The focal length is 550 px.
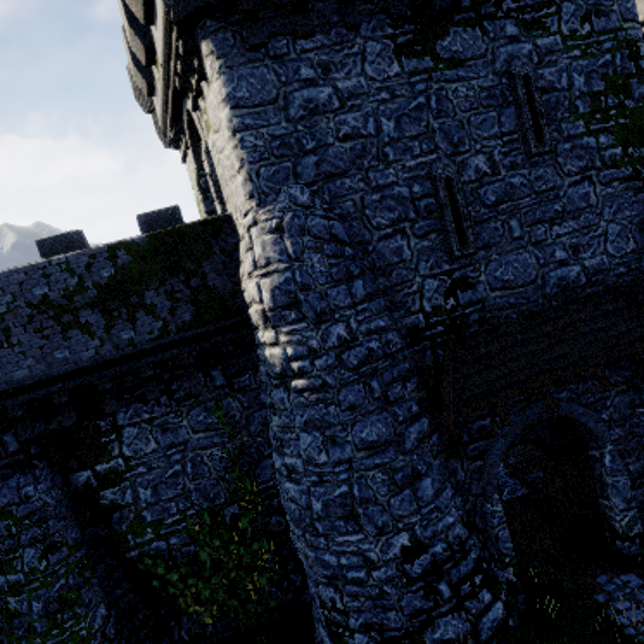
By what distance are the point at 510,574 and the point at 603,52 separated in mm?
11739

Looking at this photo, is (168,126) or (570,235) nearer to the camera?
(570,235)

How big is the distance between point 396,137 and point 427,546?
8158 millimetres

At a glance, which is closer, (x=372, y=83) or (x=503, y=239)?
(x=372, y=83)

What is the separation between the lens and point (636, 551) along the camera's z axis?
13.5 meters

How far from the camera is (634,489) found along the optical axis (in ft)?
44.8

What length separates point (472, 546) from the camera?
11901 millimetres

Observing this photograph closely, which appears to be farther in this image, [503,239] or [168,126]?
[168,126]

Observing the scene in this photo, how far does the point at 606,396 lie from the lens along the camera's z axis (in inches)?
523

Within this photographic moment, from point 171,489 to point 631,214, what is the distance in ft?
41.6

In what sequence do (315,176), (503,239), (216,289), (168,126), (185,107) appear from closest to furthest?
(315,176), (503,239), (216,289), (185,107), (168,126)

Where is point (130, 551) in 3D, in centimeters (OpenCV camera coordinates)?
(-473, 564, 1338)

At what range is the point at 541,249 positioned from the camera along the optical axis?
12.5 metres

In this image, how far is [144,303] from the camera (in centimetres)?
1262

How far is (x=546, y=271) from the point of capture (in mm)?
12612

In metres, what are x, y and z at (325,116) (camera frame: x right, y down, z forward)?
(0.05, -4.09, 10.93)

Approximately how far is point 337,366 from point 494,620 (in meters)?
6.21

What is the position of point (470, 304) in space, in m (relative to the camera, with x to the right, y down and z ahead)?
(3.16, -0.38, 12.12)

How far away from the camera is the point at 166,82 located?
46.0ft

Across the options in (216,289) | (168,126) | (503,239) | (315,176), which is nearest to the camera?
(315,176)

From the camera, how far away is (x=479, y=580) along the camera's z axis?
11.7 meters

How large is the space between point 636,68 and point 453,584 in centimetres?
1197

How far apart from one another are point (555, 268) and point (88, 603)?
501 inches
